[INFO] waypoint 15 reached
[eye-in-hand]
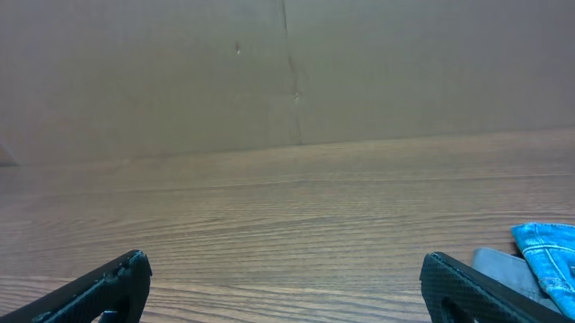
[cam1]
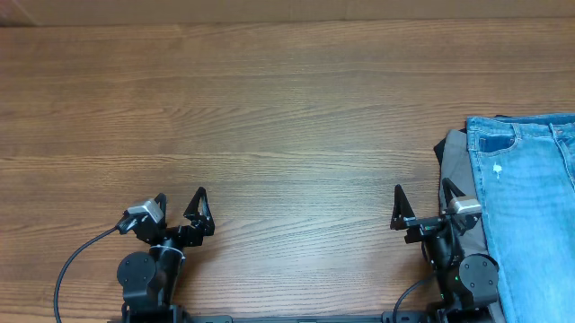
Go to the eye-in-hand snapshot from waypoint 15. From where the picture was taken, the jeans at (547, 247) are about 0.271 m away.
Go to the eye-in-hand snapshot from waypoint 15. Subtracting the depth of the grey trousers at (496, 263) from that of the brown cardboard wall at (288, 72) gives 0.303 m.
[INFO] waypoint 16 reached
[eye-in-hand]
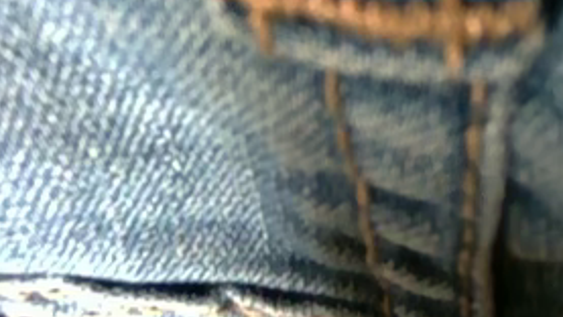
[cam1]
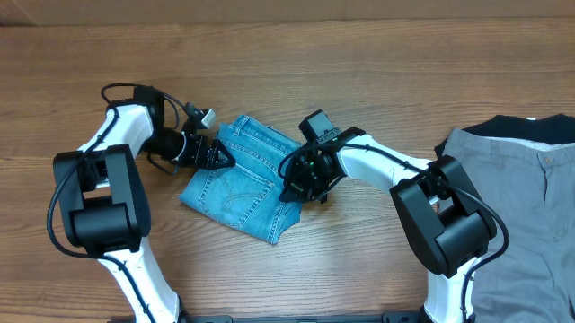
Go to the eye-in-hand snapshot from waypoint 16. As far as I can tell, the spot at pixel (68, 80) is 0.065 m from the camera.
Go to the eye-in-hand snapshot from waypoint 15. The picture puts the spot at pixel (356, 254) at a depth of 0.338 m.
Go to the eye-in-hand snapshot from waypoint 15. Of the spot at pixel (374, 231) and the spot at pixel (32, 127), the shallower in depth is the spot at pixel (374, 231).
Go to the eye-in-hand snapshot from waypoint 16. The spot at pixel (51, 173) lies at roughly 0.073 m from the camera.
